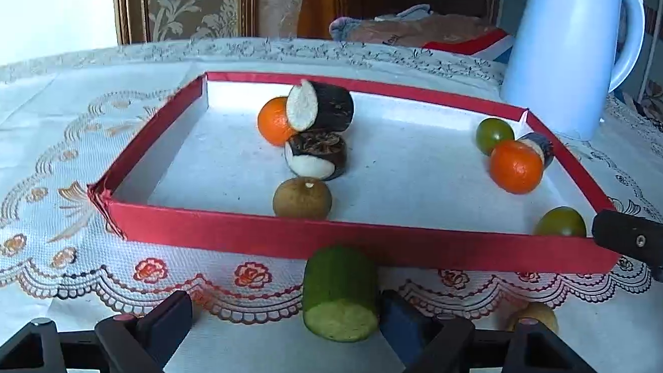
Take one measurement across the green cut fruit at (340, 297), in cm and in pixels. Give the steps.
True span ~ 4.0 cm
Edges: (340, 246), (340, 342)
Span in pixels = 342 - 246 = 96 px
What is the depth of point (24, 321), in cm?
14.7
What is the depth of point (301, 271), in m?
0.186
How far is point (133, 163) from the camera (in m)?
0.216
